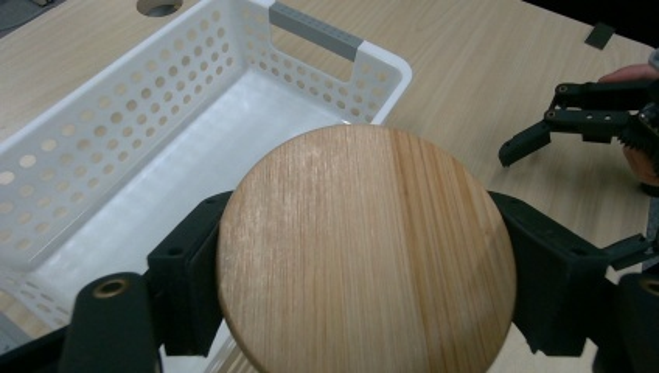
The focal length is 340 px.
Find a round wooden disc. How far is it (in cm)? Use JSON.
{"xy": [367, 261], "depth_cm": 6.5}
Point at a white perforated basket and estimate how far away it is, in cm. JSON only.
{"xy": [149, 143], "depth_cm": 27.3}
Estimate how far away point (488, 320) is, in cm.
6.2
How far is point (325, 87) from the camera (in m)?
0.29
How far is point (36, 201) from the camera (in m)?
0.21
